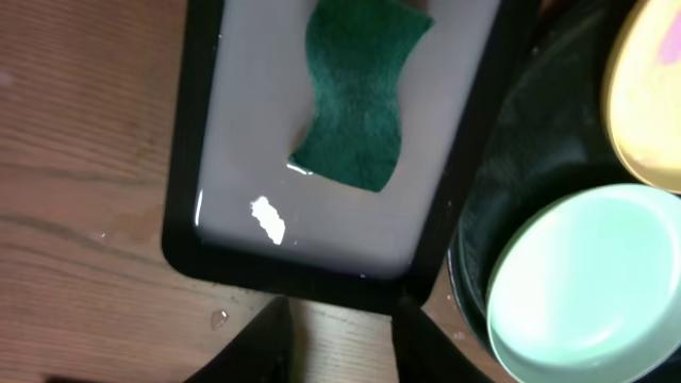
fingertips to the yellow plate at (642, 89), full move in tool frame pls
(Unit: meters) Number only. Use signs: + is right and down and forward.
[+0.21, -0.03, +0.17]
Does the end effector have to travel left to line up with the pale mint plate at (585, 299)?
no
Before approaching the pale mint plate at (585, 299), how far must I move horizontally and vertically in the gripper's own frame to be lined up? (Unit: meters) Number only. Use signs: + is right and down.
[+0.21, +0.14]
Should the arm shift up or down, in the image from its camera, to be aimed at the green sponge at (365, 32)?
up
